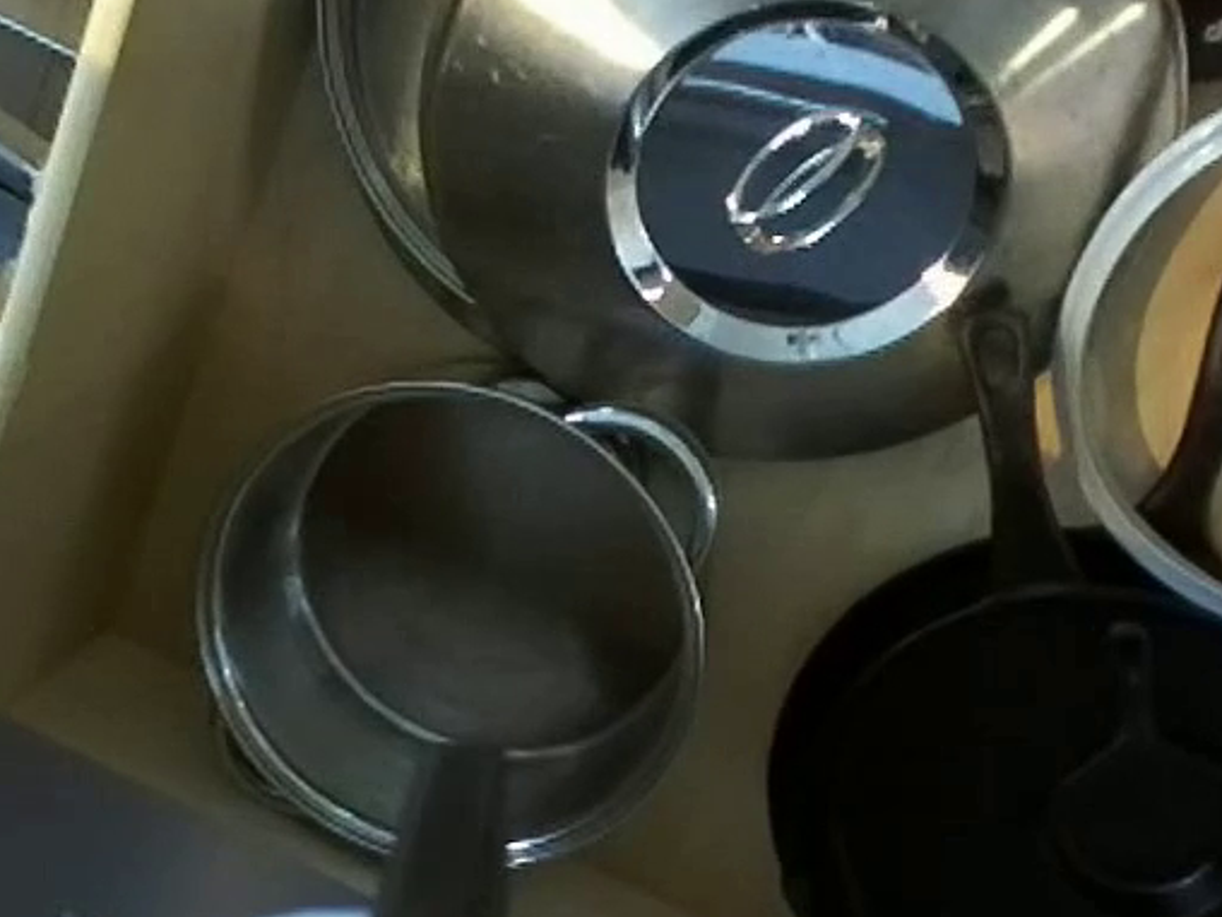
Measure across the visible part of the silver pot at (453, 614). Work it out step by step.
True span ≈ 21.8 cm
Edge pixels: (251, 475), (650, 786)
Span in pixels = √((650 - 251)² + (786 - 475)²) = 506 px
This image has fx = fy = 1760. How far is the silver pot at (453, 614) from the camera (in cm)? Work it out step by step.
Depth = focal length × true span / span in pixels = 1760 × 21.8 / 506 = 75.8 cm
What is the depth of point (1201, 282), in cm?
68.2
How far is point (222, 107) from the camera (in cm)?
68.8
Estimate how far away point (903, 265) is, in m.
0.647
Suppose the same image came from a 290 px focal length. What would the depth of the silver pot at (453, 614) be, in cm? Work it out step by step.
Depth = focal length × true span / span in pixels = 290 × 21.8 / 506 = 12.5 cm
